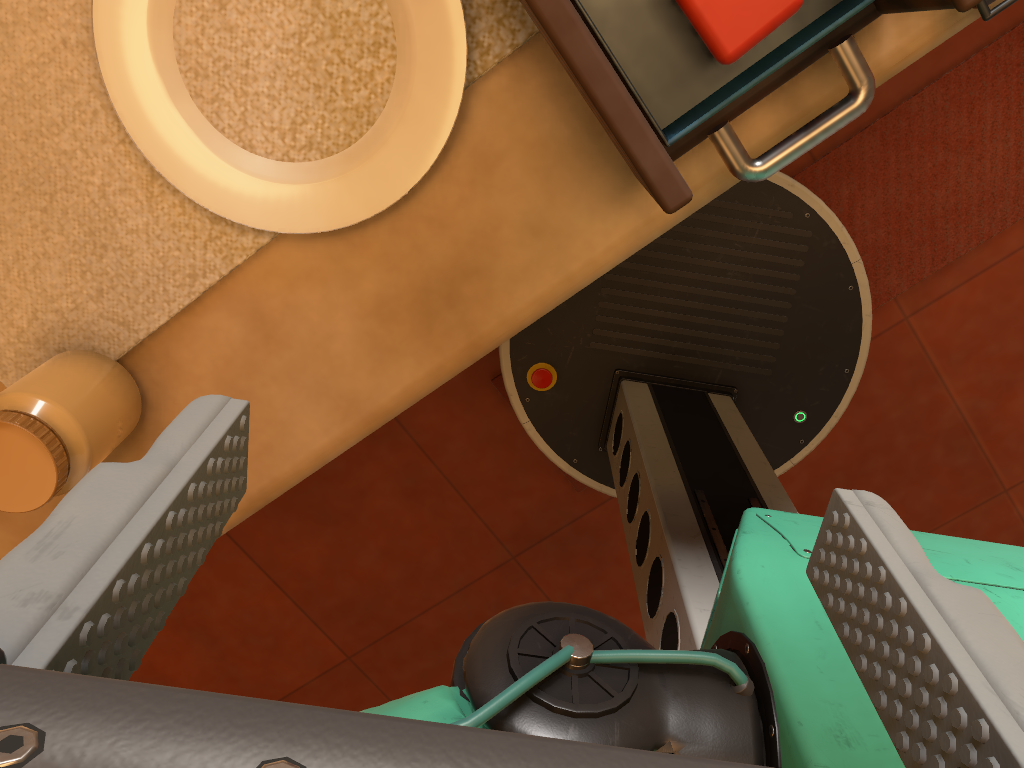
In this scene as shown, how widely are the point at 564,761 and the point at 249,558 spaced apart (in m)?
1.830

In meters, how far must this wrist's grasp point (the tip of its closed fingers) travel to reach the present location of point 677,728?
0.257

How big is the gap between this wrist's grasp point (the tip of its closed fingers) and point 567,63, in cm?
37.5

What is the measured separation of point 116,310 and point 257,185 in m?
0.161

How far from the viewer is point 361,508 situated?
1735 mm

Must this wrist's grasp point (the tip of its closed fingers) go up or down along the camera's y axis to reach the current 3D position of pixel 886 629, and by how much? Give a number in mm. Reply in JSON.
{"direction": "down", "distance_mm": 18}

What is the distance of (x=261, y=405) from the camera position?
71.0 centimetres

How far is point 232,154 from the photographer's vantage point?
623 mm

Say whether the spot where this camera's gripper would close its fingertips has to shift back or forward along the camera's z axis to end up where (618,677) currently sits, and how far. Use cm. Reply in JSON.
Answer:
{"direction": "forward", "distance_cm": 22.2}

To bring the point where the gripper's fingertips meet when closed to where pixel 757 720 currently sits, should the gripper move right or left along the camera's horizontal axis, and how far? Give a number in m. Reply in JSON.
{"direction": "right", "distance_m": 0.106}

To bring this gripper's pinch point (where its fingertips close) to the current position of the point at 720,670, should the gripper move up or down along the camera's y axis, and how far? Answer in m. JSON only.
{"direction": "down", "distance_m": 0.116}

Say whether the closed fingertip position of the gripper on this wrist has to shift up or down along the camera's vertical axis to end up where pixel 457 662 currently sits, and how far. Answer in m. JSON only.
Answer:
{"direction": "down", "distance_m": 0.111}

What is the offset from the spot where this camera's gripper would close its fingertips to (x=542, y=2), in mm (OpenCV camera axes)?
(12, -229, 301)

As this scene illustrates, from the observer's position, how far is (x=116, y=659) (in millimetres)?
111

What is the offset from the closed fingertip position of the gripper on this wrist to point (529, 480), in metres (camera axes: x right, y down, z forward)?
(0.030, 0.174, 1.543)

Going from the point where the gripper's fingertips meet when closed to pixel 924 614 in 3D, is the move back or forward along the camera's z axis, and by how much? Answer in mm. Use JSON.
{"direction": "back", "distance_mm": 38}

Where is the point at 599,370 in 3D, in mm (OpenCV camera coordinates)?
(137, -21, 1326)

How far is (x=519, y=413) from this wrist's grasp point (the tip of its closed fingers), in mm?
1193

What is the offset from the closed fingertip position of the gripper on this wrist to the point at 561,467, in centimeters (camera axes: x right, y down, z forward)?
(7.6, 11.7, 122.9)

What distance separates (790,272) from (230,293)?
0.875 meters
